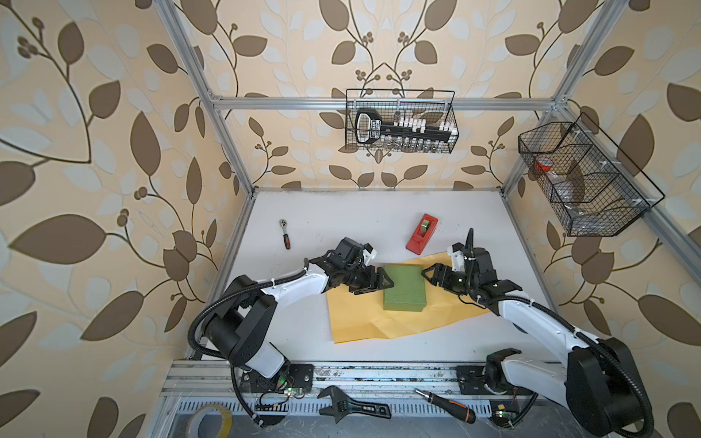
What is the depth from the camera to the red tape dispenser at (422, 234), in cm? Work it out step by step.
Opposite edges: (412, 253), (431, 215)
Real size ≈ 16.7 cm
Size in pixels = sqrt((431 - 412)^2 + (253 - 215)^2) = 42 px
Focal length ≈ 270 px
Depth = focal length * real size / size in pixels = 270 * 16.7 / 42 = 107.4 cm
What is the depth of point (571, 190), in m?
0.80
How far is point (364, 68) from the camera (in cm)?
85.8
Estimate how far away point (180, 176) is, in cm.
81.7
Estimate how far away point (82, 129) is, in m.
0.54
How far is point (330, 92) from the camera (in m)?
0.92
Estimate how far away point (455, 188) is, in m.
1.26
